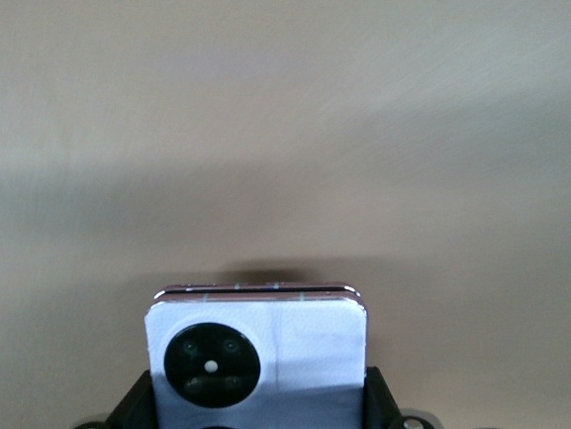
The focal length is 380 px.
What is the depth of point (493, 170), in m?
0.168
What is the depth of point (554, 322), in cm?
18.6
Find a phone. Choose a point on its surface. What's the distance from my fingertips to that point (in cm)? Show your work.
Where the fingertips would meet: at (262, 378), depth: about 16.4 cm
Phone: at (259, 366), depth: about 12.7 cm
Forward = object depth - fingertip depth = 12.7 - 16.4 = -3.7 cm
Right of the fingertips: about 0.2 cm
Down from the fingertips: about -1.8 cm
Distance = sqrt(forward^2 + right^2 + down^2) = sqrt((-3.7)^2 + 0.2^2 + (-1.8)^2) = 4.1 cm
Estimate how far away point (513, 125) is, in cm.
16.4
